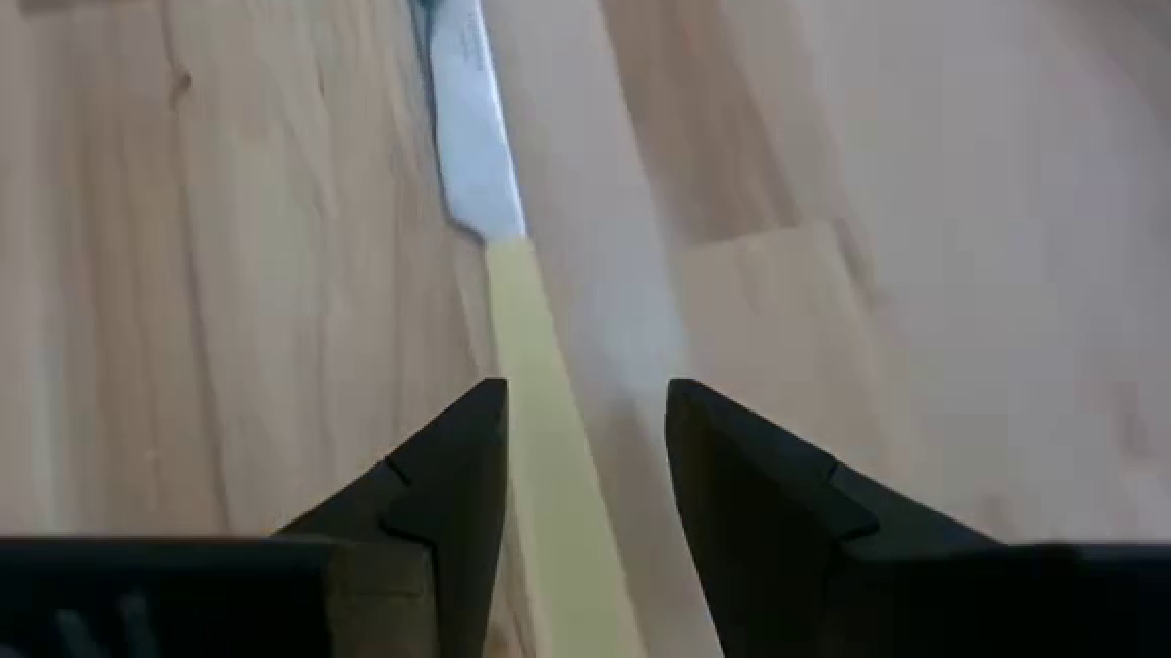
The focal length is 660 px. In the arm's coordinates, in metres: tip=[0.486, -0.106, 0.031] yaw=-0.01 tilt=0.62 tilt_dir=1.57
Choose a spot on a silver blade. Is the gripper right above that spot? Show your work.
Silver blade: at (475, 161)
Going straight down, the gripper lands at: (586, 417)
Offset right in the picture: about -0.023 m
Offset up in the picture: about 0.055 m
Picture right, in the arm's axes = (cos(yaw), sin(yaw)) = (cos(-0.01), sin(-0.01)) = (1.000, -0.010)
Picture up, in the arm's axes = (-sin(yaw), cos(yaw)) = (0.010, 1.000)
Move = offset right * picture right + offset up * picture up = -0.023 * (1.000, -0.010) + 0.055 * (0.010, 1.000) = (-0.022, 0.055) m
New position = tip + move = (0.486, -0.106) + (-0.022, 0.055) = (0.464, -0.051) m
Distance to move = sqrt((-0.022)^2 + 0.055^2) = 0.059 m
Lined up (within 0.02 m)? 0.059 >= 0.02, so no
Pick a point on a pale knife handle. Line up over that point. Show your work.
Pale knife handle: at (581, 606)
Going straight down, the gripper lands at: (586, 417)
Offset right in the picture: about -0.001 m
Offset up in the picture: about -0.035 m
Picture right, in the arm's axes = (cos(yaw), sin(yaw)) = (cos(-0.01), sin(-0.01)) = (1.000, -0.010)
Picture up, in the arm's axes = (-sin(yaw), cos(yaw)) = (0.010, 1.000)
Move = offset right * picture right + offset up * picture up = -0.001 * (1.000, -0.010) + (-0.035) * (0.010, 1.000) = (-0.001, -0.035) m
New position = tip + move = (0.486, -0.106) + (-0.001, -0.035) = (0.485, -0.141) m
Distance to move = sqrt((-0.001)^2 + (-0.035)^2) = 0.035 m
Lined up before moving (within 0.02 m)? 0.035 >= 0.02, so no
